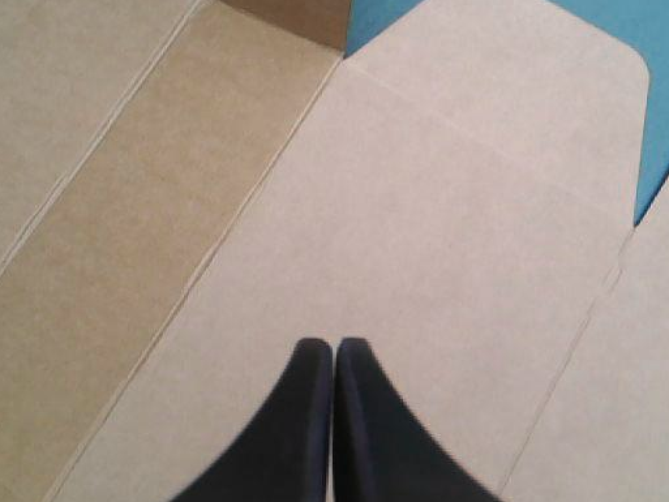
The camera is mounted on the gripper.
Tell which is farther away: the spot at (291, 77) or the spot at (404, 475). the spot at (291, 77)
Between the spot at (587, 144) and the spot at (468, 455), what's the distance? ~0.180 m
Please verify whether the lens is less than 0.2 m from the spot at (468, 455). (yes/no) no
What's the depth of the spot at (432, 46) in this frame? ~0.372 m
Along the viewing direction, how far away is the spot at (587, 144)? ~0.361 m
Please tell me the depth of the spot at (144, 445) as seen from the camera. ~0.329 m
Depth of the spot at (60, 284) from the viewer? ~0.343 m
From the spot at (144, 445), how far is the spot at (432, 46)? ~0.268 m
